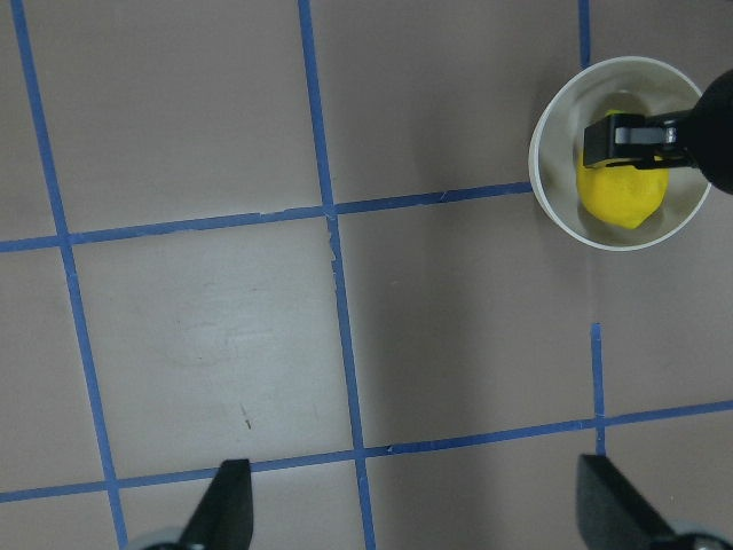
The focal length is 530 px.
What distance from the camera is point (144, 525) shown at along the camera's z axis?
518 mm

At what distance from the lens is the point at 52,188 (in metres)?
0.465

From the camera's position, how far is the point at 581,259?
49.9 cm

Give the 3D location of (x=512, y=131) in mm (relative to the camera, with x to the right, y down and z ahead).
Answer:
(128, -131, 477)

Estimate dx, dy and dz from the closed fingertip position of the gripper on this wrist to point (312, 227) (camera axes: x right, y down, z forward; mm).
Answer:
(-65, -103, 321)

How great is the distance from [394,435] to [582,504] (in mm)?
388

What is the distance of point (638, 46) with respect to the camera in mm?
472

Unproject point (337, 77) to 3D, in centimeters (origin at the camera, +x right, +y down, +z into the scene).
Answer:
(-2.8, -17.4, 46.3)

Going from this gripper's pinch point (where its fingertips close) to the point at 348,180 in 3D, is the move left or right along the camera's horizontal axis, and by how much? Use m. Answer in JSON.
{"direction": "left", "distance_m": 0.031}

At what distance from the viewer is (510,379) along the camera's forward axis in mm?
513

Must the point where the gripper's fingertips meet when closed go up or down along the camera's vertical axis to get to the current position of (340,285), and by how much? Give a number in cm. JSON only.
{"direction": "up", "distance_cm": 4.9}

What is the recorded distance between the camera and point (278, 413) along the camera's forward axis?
507 millimetres

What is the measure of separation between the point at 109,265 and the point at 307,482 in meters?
0.277

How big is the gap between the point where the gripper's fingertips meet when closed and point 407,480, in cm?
39.1

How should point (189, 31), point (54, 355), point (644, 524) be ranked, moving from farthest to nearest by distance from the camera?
point (54, 355)
point (189, 31)
point (644, 524)

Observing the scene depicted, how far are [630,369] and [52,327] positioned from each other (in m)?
0.547

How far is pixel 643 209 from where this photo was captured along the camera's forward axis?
43.0cm

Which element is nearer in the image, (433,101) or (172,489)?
(433,101)

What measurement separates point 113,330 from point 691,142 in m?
0.474

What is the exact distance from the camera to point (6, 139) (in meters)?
0.457

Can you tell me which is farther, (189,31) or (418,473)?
(418,473)

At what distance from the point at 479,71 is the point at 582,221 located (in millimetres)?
160

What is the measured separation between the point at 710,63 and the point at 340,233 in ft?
1.207

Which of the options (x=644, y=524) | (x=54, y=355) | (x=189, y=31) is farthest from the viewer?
(x=54, y=355)

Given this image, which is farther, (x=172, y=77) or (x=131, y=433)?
(x=131, y=433)

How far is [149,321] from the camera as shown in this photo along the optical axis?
0.488m

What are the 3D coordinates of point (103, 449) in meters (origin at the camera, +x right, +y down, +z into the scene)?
(-0.253, 0.164, 0.504)
